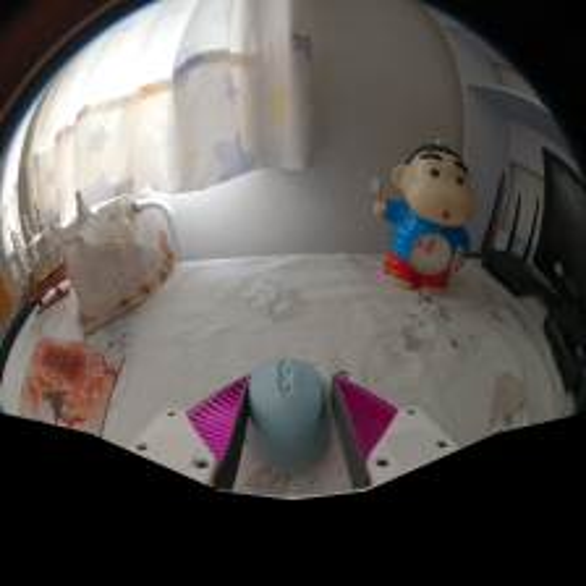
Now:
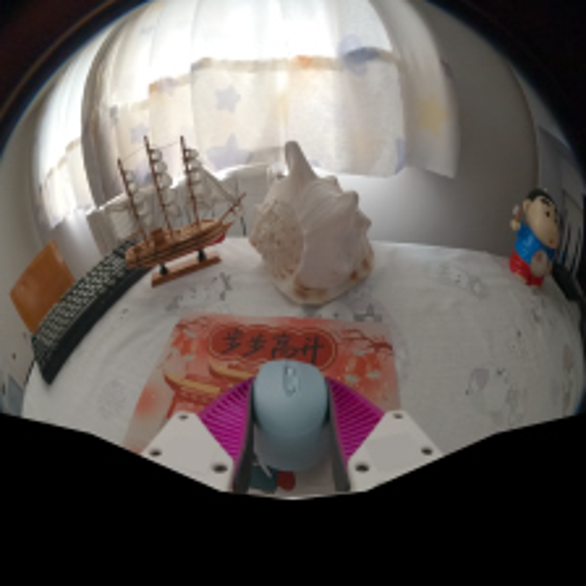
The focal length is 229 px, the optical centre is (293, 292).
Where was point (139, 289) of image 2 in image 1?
[31, 317]
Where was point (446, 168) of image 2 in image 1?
[293, 160]
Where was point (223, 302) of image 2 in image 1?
[56, 328]
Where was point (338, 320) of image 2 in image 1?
[95, 345]
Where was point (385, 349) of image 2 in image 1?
[111, 375]
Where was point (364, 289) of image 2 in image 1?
[132, 315]
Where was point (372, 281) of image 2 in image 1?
[144, 307]
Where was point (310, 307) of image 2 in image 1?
[87, 333]
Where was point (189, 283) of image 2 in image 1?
[49, 313]
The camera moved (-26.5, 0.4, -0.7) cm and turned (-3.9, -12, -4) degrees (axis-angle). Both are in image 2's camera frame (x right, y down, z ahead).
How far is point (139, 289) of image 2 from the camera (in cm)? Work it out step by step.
Same point in image 1: (31, 317)
Lens distortion: too large to triangulate
Estimated depth ≈ 32.8 cm
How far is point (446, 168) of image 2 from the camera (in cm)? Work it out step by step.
Same point in image 1: (293, 160)
Lens distortion: too large to triangulate
Estimated depth ≈ 40.1 cm
